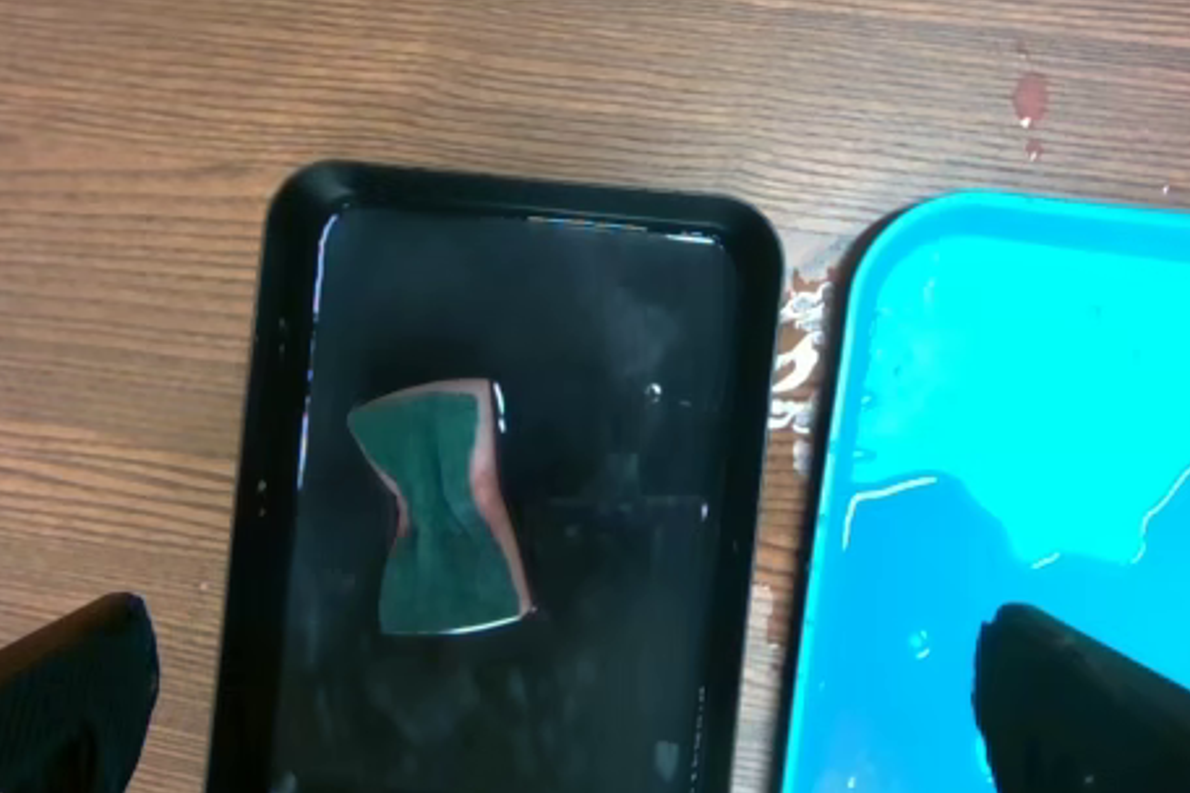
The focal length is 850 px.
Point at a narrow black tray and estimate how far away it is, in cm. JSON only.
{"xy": [572, 290], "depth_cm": 33.8}
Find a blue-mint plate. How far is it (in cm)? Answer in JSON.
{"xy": [1113, 452], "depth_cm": 32.3}
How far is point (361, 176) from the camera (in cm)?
33.0
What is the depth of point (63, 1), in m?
0.359
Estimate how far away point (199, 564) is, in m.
0.346
